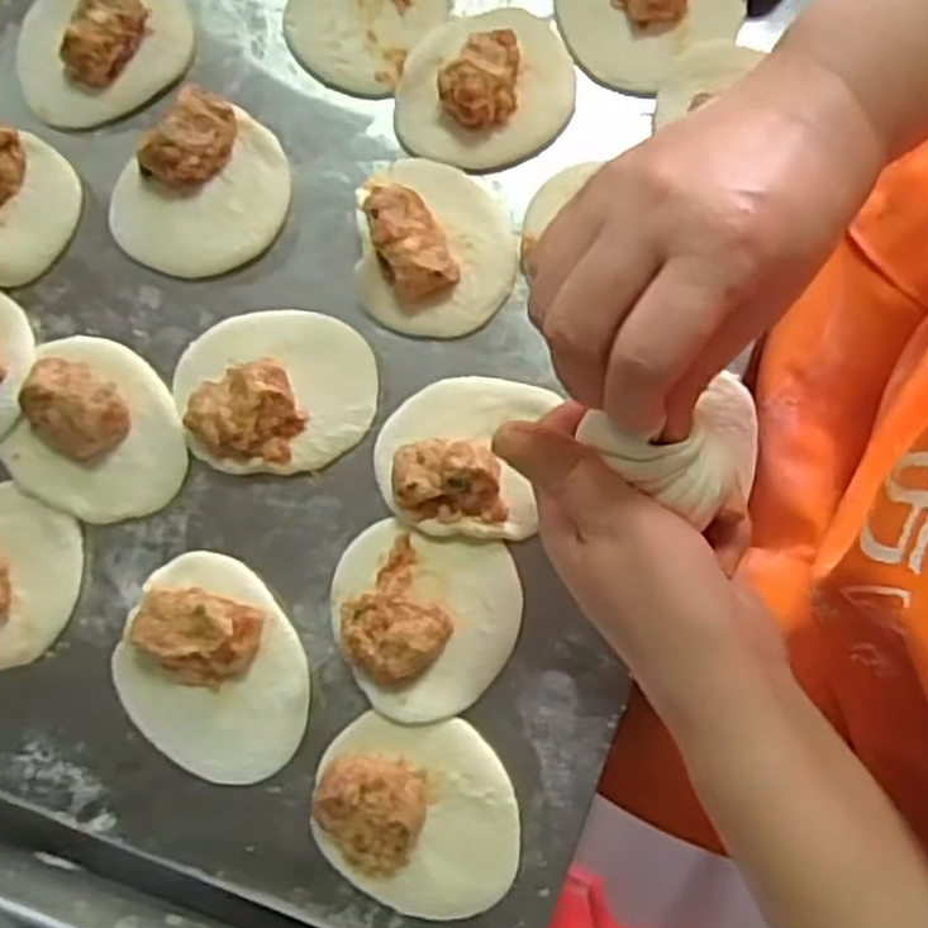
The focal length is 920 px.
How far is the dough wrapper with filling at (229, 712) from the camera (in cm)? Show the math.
Edges: (210, 551), (212, 783)
True span ≈ 10.5 cm
Span in the image = sqrt((212 - 210)^2 + (783 - 551)^2) = 232 px
Depth = focal length * true span / span in the image = 920 * 10.5 / 232 = 41.6 cm
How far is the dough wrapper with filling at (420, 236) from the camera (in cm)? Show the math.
Edges: (426, 159), (426, 338)
True span ≈ 8.9 cm
Span in the image = 338 - 159 = 179 px
Depth = focal length * true span / span in the image = 920 * 8.9 / 179 = 45.7 cm
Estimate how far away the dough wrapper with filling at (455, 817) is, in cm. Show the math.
Edges: (310, 818), (520, 818)
True span ≈ 9.2 cm
Span in the image = 520 - 310 = 210 px
Depth = focal length * true span / span in the image = 920 * 9.2 / 210 = 40.3 cm
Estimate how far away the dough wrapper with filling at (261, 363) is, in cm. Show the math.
Edges: (171, 389), (379, 389)
True span ≈ 10.0 cm
Span in the image = 379 - 171 = 208 px
Depth = focal length * true span / span in the image = 920 * 10.0 / 208 = 44.2 cm
